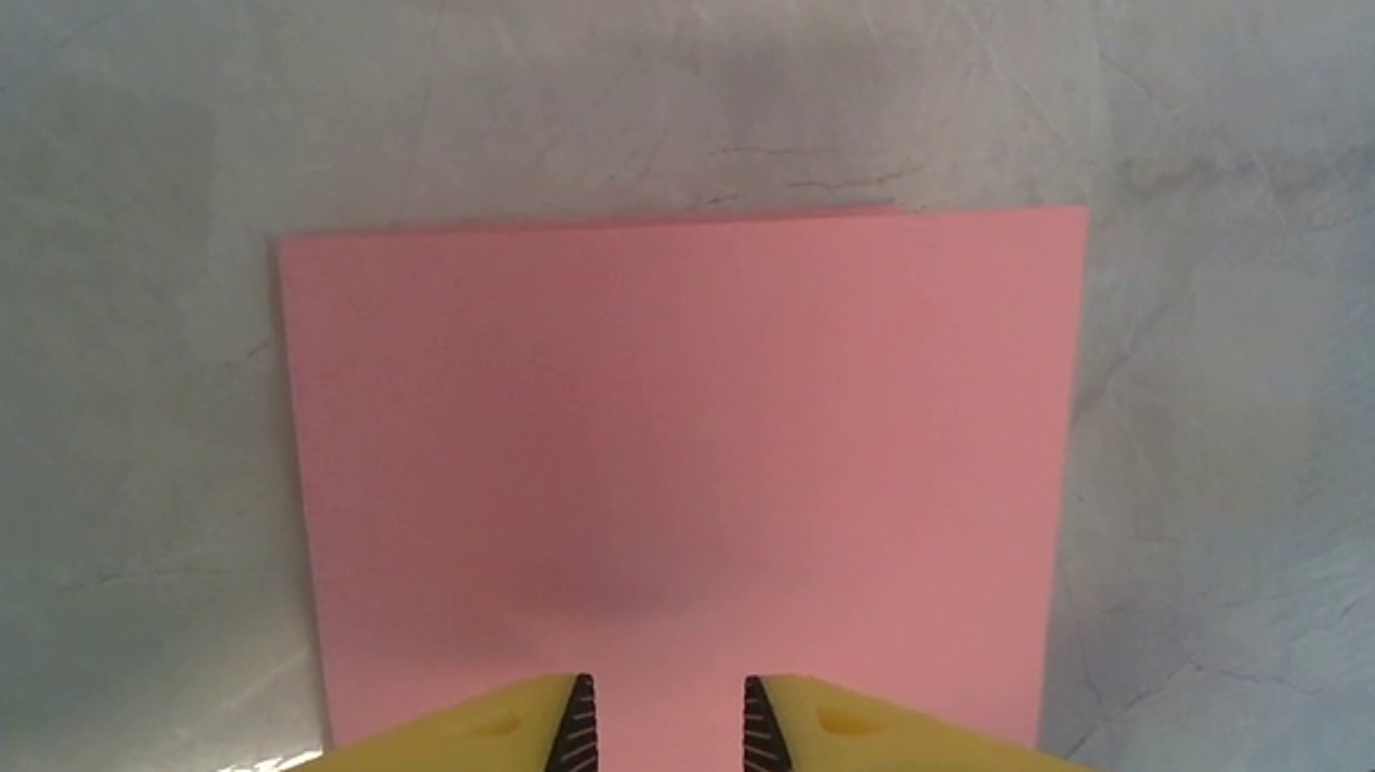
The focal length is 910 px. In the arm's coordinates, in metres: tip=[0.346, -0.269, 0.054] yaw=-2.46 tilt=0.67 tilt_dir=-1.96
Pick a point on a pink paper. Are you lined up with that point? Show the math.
Pink paper: at (671, 460)
Where the gripper would land if lowered vertically: (521, 612)
Offset right in the image ≈ 0.022 m
Offset up in the image ≈ 0.018 m
Image right, in the arm's axes = (cos(yaw), sin(yaw)) = (cos(-2.46), sin(-2.46)) = (-0.777, -0.630)
Image up, in the arm's axes = (-sin(yaw), cos(yaw)) = (0.630, -0.777)
Move = offset right · image right + offset up · image up = 0.022 · (-0.777, -0.630) + 0.018 · (0.630, -0.777) = (-0.006, -0.028) m
Target = tip + move = (0.346, -0.269) + (-0.006, -0.028) = (0.340, -0.297) m
Length of the move = √((-0.006)² + (-0.028)²) = 0.029 m
Lined up (within 0.02 m)? 0.029 ≥ 0.02, so no
